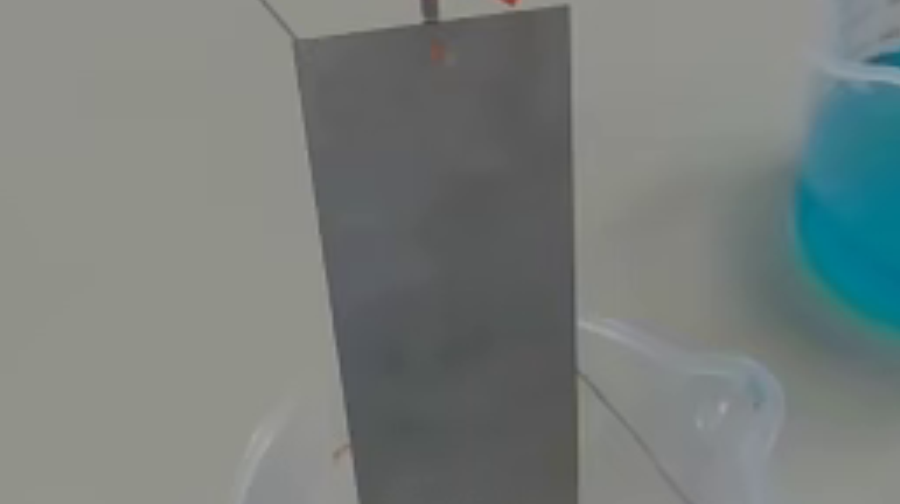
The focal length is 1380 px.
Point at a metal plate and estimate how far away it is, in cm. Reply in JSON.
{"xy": [432, 117], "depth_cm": 22.4}
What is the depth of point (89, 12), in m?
0.43
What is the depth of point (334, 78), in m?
0.22
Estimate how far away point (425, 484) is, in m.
0.27
